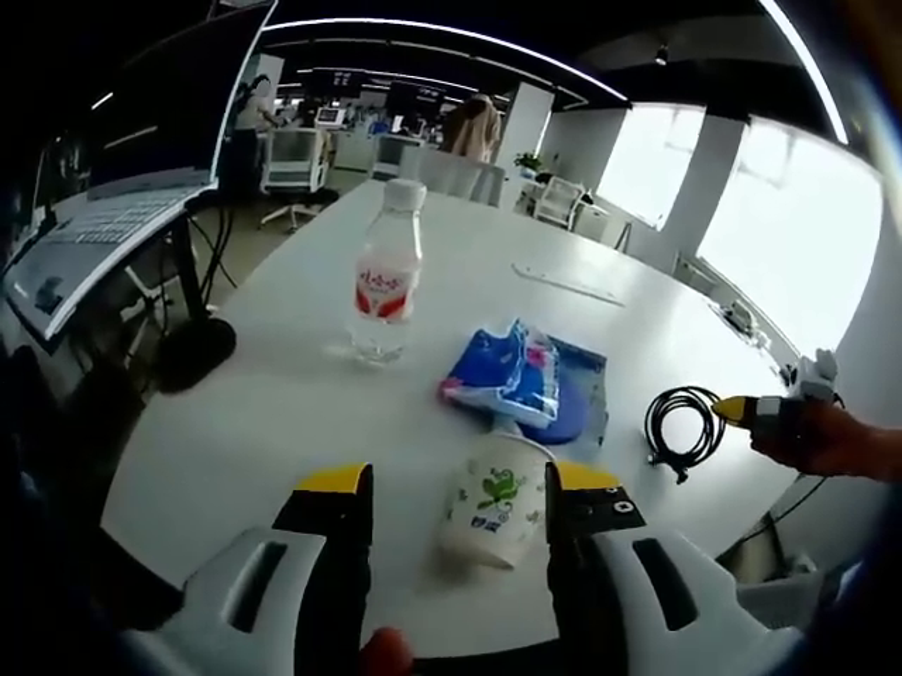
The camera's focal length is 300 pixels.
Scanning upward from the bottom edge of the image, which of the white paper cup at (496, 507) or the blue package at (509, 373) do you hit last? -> The blue package.
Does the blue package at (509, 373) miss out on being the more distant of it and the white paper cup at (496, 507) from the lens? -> No.
